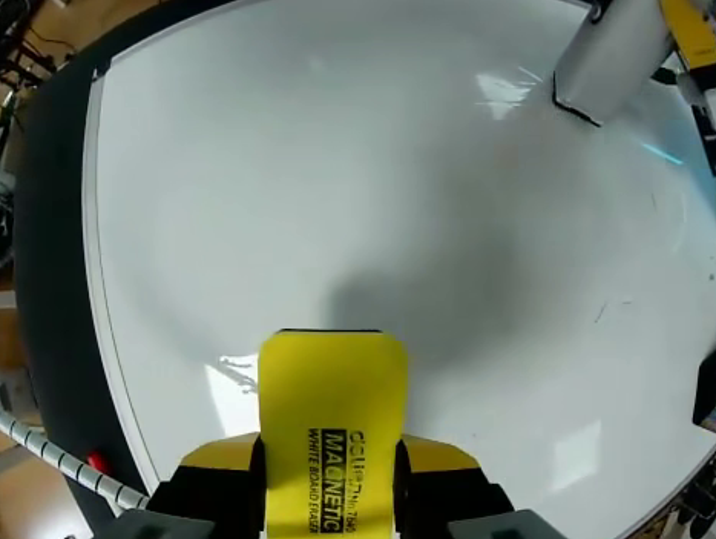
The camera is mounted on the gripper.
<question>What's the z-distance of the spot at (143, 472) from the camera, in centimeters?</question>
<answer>From where the picture was taken, the spot at (143, 472) is about 16.2 cm away.</answer>
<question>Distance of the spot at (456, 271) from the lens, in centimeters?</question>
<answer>From the lens, the spot at (456, 271) is about 17.8 cm away.</answer>
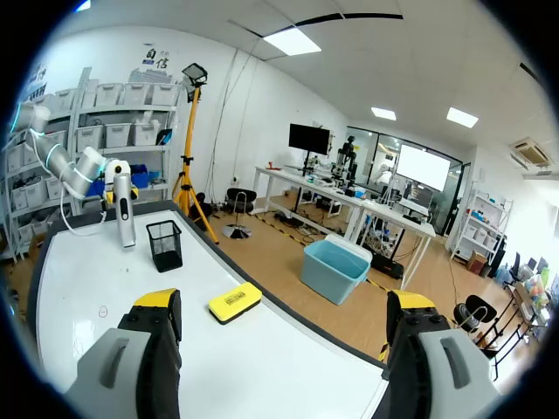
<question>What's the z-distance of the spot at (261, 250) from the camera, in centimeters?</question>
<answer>From where the picture was taken, the spot at (261, 250) is about 194.9 cm away.</answer>
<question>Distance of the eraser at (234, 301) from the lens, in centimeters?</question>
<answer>From the lens, the eraser at (234, 301) is about 31.9 cm away.</answer>
